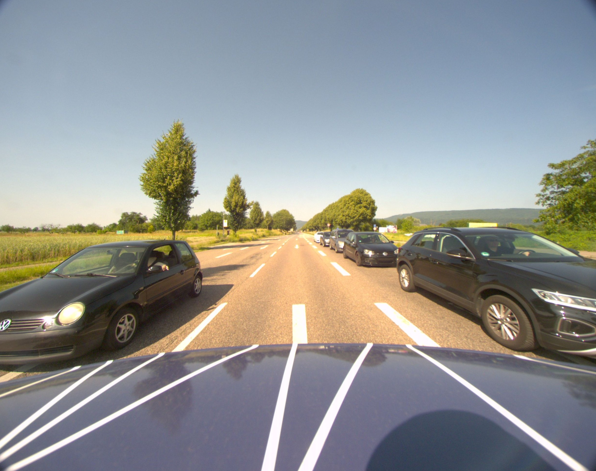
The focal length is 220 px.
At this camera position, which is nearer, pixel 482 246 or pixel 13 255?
pixel 482 246

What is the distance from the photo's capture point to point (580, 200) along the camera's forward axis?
20.6m

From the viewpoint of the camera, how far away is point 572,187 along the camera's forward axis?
22.0m

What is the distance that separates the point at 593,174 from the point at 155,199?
37433 mm

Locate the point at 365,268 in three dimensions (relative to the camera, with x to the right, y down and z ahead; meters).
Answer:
(2.68, 1.29, 8.89)

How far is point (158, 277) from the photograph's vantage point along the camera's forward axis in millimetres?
3979

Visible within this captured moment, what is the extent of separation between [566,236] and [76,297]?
111 feet

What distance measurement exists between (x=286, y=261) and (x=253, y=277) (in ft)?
13.7

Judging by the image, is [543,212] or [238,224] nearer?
[543,212]

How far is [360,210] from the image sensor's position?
75065mm

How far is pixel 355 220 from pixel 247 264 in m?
69.3

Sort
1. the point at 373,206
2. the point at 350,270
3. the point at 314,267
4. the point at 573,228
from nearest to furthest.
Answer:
the point at 350,270 → the point at 314,267 → the point at 573,228 → the point at 373,206

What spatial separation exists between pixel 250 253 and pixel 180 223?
24.4ft

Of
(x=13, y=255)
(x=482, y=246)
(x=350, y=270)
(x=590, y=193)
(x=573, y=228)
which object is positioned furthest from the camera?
(x=590, y=193)

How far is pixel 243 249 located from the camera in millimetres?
20695

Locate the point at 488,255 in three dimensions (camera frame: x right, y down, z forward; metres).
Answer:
(3.62, 0.37, 4.27)

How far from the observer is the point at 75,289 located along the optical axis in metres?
3.14

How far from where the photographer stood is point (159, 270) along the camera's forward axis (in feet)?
14.3

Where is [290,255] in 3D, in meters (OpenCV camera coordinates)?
(-0.49, 1.33, 14.61)

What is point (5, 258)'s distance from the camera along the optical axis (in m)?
12.1

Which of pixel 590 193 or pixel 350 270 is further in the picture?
pixel 590 193

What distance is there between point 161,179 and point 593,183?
120 ft

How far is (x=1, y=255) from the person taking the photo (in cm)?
1200
